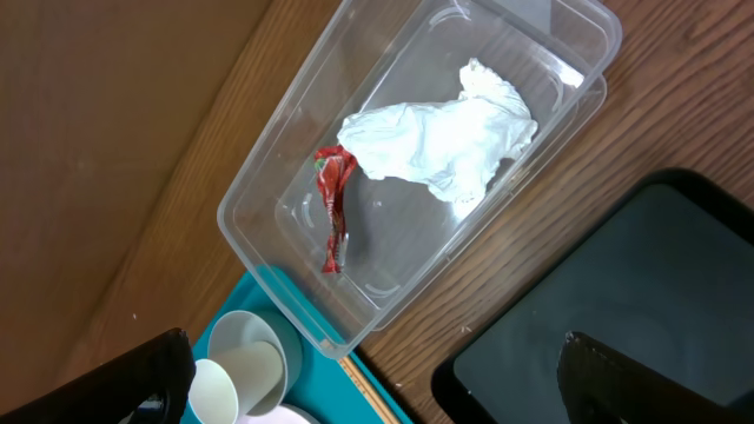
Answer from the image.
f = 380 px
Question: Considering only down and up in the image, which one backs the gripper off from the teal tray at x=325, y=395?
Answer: up

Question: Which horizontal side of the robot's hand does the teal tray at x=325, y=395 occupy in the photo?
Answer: left

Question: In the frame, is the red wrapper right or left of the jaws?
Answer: left

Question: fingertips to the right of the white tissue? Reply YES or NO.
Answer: NO

